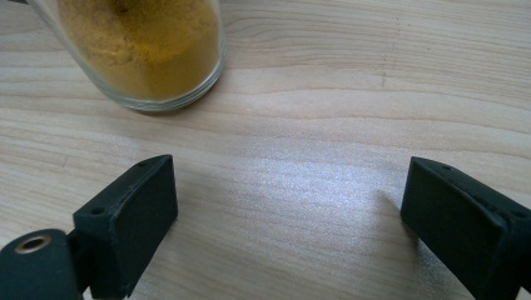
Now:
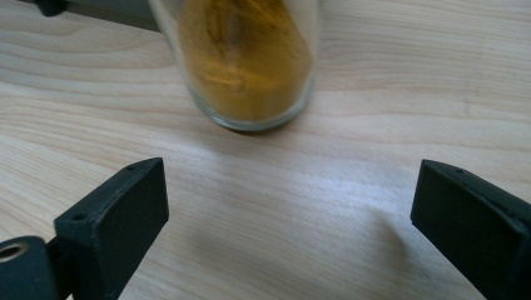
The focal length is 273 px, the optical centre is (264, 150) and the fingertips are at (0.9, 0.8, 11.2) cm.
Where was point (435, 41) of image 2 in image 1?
[355, 19]
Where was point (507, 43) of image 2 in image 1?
[422, 19]
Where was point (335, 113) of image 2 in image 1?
[251, 90]
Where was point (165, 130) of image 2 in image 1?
[67, 116]
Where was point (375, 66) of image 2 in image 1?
[295, 44]
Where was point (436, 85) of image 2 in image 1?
[355, 60]
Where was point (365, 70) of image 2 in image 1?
[285, 47]
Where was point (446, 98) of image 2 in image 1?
[364, 72]
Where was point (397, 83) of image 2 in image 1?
[317, 59]
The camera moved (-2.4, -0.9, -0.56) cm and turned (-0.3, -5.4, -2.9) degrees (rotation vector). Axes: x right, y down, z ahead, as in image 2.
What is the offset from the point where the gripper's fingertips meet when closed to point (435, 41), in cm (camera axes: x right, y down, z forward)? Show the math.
Match in image 1: (355, 19)
Lens distortion: small
With the camera's turn undone = (355, 19) rotated by (0.3, 5.4, 2.9) degrees = (392, 18)
Shift in x = 392 - 435 = -43 px
Pixels from centre = 392 - 264 = 128 px
Depth = (focal length * move right - pixels from centre * move ahead) / shift = (273 * (-2.4) - 128 * (-0.56)) / (-43) = (-655.2 - (-71.68)) / (-43) = -583.52 / (-43) = 13.6 cm
Right of the camera = (x - centre x) * depth / focal length = (435 - 264) * 13.6 / 273 = 8.5 cm
Down from the camera = (y - centre y) * depth / focal length = (41 - 150) * 13.6 / 273 = -5.4 cm
From the fingertips = (right, down, depth) - fingertips = (8.5, -5.4, 13.6) - (0.9, 0.8, 11.2) = (7.6, -6.2, 2.4) cm
Is that point where the fingertips would close? no
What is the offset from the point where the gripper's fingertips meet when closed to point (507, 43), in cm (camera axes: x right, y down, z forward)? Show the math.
Match in image 1: (422, 19)
Lens distortion: small
With the camera's turn undone = (422, 19) rotated by (0.3, 5.4, 2.9) degrees = (466, 18)
Shift in x = 466 - 507 = -41 px
Pixels from centre = 466 - 264 = 202 px
Depth = (focal length * move right - pixels from centre * move ahead) / shift = (273 * (-2.4) - 202 * (-0.56)) / (-41) = (-655.2 - (-113.12)) / (-41) = -542.08 / (-41) = 13.2 cm
Right of the camera: about 11.9 cm
Down from the camera: about -5.3 cm
From the fingertips = (right, down, depth) - fingertips = (11.9, -5.3, 13.2) - (0.9, 0.8, 11.2) = (11.0, -6.1, 2.0) cm
Is that point where the fingertips would close? no
